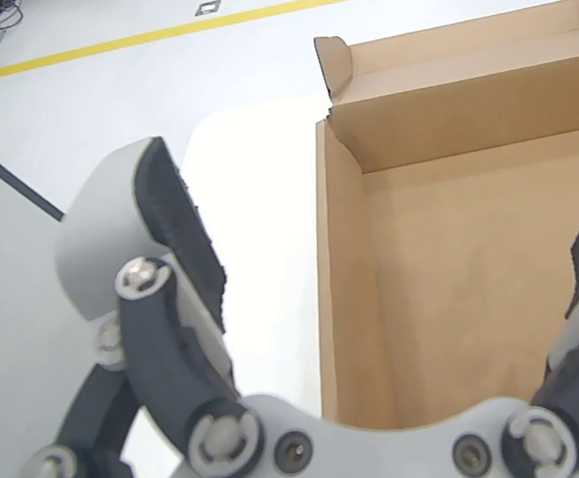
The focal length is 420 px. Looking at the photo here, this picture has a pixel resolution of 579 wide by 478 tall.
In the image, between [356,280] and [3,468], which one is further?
[3,468]

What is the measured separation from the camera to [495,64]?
0.301 metres

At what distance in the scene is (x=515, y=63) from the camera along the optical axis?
0.287 metres

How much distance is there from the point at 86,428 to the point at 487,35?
0.530 meters

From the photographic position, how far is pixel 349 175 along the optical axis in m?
0.313

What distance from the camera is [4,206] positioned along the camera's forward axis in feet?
1.852

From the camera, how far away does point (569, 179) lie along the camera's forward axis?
278 millimetres

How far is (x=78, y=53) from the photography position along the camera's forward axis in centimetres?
237.6

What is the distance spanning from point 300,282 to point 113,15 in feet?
9.120

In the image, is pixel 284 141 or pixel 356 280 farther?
pixel 284 141

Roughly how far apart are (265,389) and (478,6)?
1.809 meters

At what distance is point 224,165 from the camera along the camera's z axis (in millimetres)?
417

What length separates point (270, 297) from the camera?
1.077 feet

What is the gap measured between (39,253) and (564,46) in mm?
653

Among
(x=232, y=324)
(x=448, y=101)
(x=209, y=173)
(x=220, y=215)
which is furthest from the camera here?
(x=209, y=173)

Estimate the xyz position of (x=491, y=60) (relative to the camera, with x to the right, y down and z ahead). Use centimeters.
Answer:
(17.3, -15.3, 32.3)

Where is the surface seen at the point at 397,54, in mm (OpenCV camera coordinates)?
(130, -228, 483)

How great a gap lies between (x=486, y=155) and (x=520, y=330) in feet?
0.470

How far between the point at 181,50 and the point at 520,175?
2.082m

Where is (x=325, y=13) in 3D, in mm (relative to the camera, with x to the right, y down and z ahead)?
(147, -1050, 1844)

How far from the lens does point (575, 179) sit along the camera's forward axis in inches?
10.87

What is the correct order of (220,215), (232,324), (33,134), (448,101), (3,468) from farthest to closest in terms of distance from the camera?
(33,134) > (3,468) > (220,215) > (232,324) > (448,101)

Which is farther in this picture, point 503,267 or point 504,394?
point 503,267
